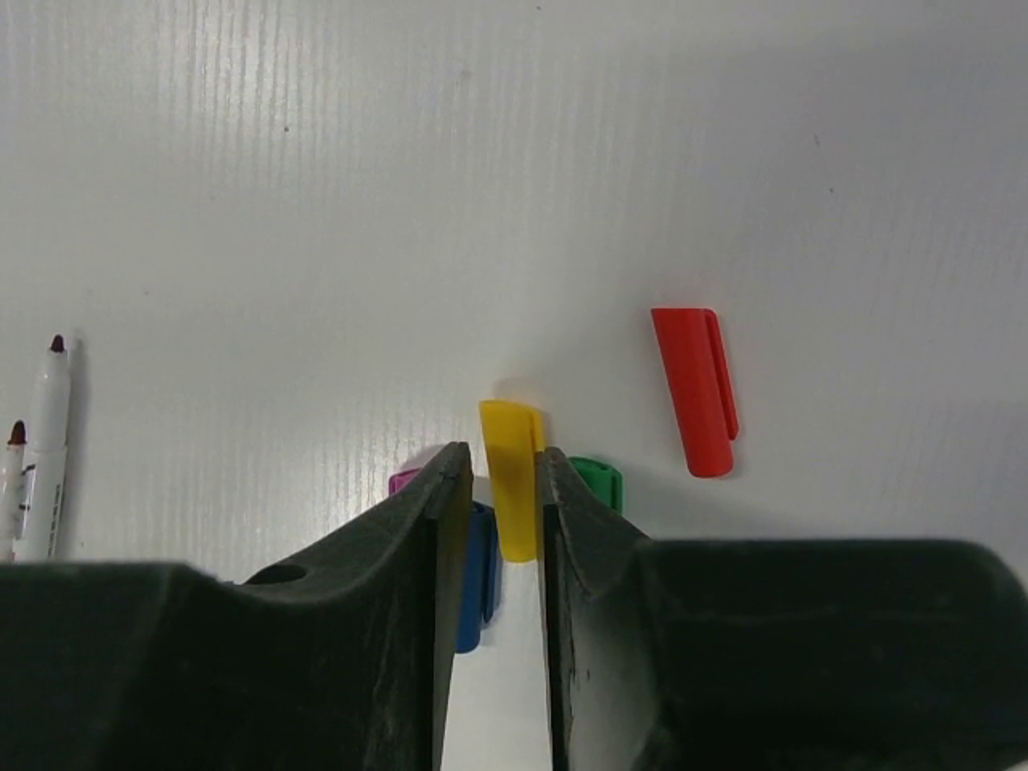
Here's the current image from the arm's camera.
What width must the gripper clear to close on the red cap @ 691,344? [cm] 1.4 cm.
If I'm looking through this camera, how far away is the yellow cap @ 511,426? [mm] 155 mm.
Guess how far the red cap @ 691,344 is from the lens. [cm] 14.3 cm.
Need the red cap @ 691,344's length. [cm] 4.0 cm.
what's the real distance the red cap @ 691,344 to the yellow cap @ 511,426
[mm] 47 mm.
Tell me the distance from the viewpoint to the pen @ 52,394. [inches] 6.9 in.
